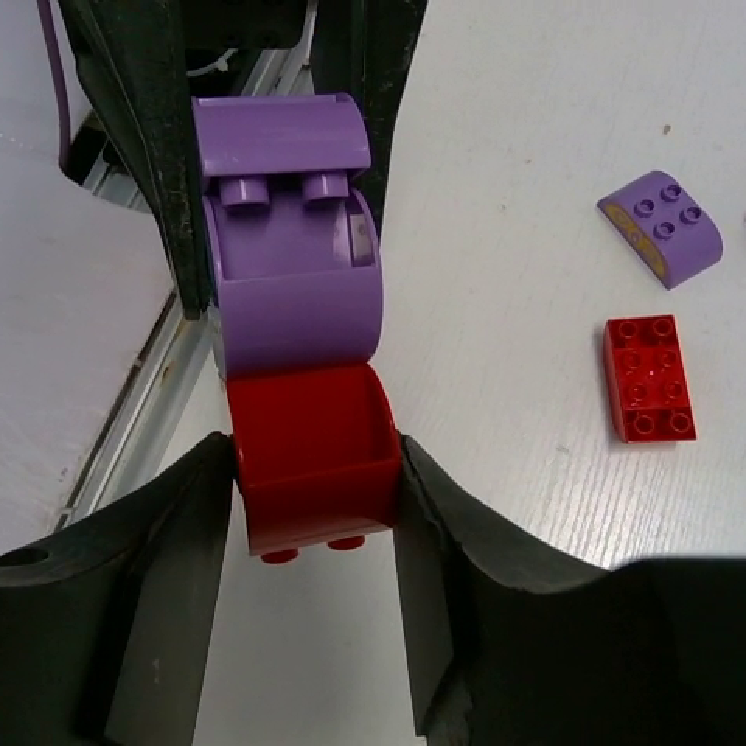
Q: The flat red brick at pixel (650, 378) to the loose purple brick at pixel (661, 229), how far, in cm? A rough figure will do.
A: 8 cm.
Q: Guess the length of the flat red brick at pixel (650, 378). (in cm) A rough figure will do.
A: 6 cm.
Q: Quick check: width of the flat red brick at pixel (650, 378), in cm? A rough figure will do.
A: 4 cm.
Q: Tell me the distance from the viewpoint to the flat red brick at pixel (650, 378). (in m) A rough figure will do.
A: 0.29 m.
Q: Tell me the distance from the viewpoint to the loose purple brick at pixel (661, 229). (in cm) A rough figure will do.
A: 31 cm.
